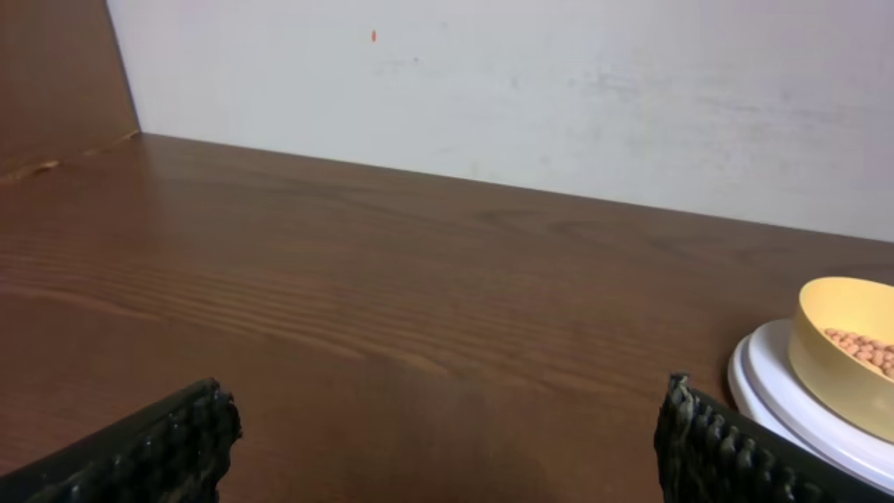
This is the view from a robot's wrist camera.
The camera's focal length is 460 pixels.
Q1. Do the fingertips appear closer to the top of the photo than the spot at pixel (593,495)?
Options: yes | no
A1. yes

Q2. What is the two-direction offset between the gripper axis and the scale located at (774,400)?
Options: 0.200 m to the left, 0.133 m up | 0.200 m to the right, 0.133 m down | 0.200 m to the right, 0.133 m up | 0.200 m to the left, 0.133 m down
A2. 0.200 m to the right, 0.133 m down

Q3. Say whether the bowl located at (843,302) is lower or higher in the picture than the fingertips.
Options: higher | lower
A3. higher

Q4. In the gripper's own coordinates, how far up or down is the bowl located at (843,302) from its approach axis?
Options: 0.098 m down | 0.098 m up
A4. 0.098 m down

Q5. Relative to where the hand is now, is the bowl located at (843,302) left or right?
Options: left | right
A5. right

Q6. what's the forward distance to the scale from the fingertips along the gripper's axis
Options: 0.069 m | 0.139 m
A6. 0.139 m

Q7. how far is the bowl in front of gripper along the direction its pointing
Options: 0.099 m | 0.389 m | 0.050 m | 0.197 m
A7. 0.197 m

